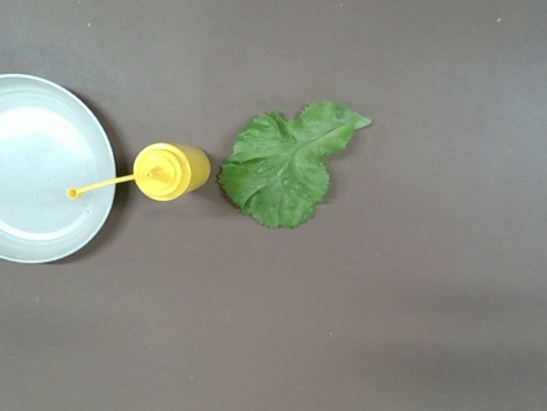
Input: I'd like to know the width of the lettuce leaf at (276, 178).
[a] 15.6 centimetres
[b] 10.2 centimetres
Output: [b]
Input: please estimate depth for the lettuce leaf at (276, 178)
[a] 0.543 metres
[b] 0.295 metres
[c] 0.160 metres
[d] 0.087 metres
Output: [a]
